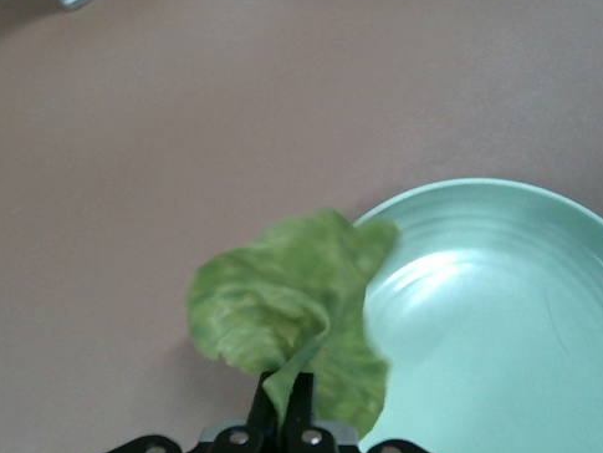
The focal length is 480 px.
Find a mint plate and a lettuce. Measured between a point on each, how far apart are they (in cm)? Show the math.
Mint plate: pixel (536, 340), depth ≈ 23.7 cm
Lettuce: pixel (289, 316), depth ≈ 16.0 cm
Gap across the image ≈ 12.1 cm
Depth gap = 23.7 − 16.0 = 7.7 cm
Distance = √(gap across the image² + depth gap²) = √(12.1² + 7.7²) = 14.3 cm
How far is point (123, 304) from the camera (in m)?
0.251
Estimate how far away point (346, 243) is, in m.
0.175
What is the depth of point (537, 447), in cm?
22.4
